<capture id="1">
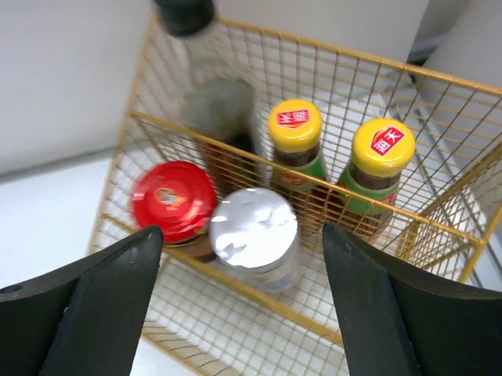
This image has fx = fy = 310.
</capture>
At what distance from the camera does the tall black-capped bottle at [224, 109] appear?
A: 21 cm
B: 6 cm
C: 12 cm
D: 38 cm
A

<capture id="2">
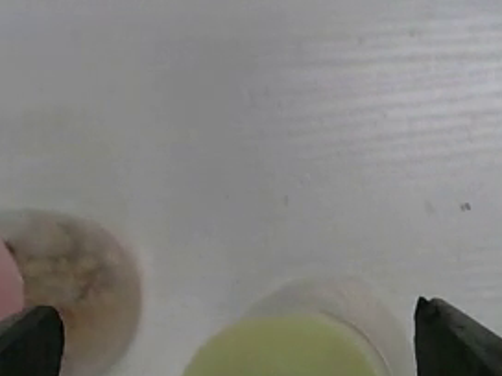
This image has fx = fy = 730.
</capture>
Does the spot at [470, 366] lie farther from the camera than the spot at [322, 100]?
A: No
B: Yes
A

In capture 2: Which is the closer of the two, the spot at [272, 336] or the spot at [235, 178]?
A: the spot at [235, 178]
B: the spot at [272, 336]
B

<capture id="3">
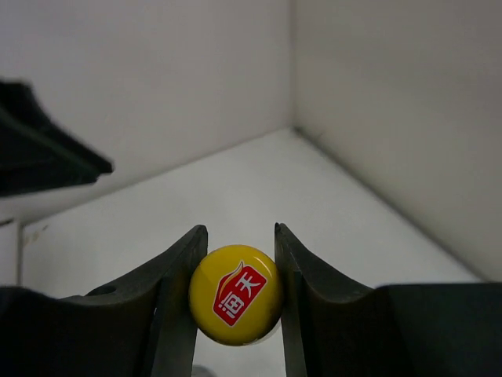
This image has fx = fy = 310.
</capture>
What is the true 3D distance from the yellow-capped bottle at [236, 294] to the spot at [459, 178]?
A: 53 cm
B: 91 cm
A

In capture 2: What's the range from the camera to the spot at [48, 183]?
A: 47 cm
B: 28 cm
B

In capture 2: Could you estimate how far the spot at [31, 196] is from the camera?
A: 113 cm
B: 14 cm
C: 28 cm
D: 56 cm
C

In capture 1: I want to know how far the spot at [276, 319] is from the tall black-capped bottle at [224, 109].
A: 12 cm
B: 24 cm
B

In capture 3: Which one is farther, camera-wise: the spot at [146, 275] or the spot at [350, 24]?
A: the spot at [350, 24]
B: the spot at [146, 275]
A

